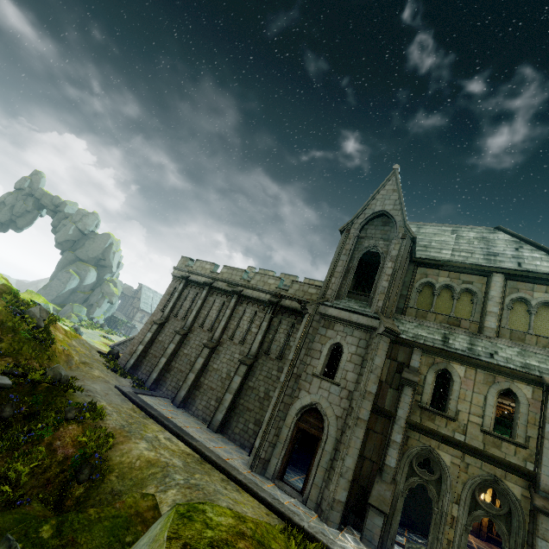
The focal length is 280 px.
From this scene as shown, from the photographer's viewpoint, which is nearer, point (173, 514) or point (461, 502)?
point (173, 514)

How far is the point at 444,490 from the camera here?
428 inches

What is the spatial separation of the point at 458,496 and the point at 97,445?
13.8 m

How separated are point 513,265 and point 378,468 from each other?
1286cm

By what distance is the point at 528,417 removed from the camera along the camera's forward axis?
10.9 metres

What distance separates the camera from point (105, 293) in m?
58.9

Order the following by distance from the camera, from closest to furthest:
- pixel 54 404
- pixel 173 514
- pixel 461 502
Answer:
1. pixel 173 514
2. pixel 461 502
3. pixel 54 404

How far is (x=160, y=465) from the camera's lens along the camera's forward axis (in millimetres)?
10263

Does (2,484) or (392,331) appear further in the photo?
(392,331)

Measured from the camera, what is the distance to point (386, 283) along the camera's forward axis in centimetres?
1489

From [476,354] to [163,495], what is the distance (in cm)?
1374

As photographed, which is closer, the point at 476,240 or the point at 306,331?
the point at 306,331

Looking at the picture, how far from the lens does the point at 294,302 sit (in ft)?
62.6

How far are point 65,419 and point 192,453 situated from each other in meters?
5.37

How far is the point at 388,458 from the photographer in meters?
11.9

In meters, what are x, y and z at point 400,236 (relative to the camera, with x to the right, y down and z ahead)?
(7.22, -2.18, 15.88)

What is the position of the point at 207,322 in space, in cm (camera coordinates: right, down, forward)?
(-526, 381, 2173)

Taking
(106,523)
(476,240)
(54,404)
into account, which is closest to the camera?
(106,523)

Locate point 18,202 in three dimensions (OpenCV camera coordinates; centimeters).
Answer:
(-5346, -1496, 5781)

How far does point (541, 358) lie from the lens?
39.7 feet

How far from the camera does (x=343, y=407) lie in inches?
511

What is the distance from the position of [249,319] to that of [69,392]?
10.9m

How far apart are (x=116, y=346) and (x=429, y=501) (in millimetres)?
35577
